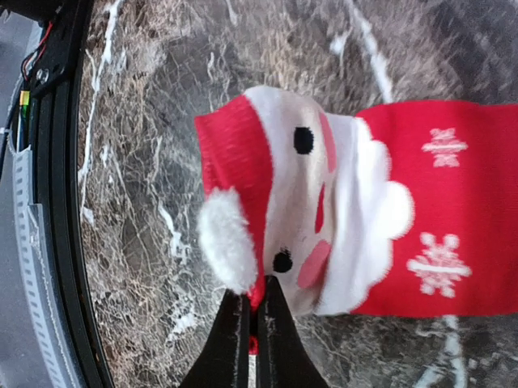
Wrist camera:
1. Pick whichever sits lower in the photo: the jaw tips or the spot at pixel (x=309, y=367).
the spot at pixel (x=309, y=367)
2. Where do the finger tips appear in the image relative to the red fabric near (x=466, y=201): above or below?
below
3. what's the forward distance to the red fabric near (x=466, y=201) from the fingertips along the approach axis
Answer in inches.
0.6
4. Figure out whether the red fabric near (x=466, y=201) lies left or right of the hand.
right
